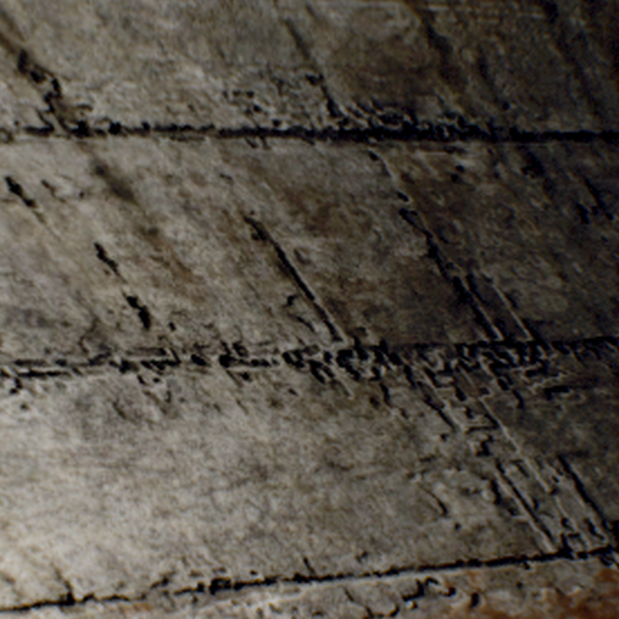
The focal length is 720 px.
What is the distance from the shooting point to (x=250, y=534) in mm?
874

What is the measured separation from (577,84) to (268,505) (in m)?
0.66

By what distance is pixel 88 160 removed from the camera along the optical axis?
797 mm

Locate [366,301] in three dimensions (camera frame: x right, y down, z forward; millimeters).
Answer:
(64, -9, 928)

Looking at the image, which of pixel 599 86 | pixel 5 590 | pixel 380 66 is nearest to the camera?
pixel 5 590

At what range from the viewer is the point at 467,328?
0.98 m

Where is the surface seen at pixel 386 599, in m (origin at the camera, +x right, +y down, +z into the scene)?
(0.09, 0.37, 0.93)

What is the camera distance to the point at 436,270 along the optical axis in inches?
37.7

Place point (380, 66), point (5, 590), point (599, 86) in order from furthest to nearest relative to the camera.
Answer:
point (599, 86) > point (380, 66) > point (5, 590)

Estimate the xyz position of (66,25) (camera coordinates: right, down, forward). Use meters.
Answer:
(-0.27, -0.31, 0.76)

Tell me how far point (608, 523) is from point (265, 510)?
476mm

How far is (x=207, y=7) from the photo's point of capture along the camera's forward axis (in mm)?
810

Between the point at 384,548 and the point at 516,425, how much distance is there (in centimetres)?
24

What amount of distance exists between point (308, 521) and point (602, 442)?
1.37 ft

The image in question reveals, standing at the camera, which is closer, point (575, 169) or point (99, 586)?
point (99, 586)

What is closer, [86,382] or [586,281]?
[86,382]

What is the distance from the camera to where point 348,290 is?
919mm

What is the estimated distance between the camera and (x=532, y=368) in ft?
3.31

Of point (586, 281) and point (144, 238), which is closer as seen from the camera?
point (144, 238)

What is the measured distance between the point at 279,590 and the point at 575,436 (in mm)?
444

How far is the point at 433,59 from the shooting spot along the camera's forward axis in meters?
0.92

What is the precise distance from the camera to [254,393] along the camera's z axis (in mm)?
877

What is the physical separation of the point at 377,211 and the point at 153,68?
324mm
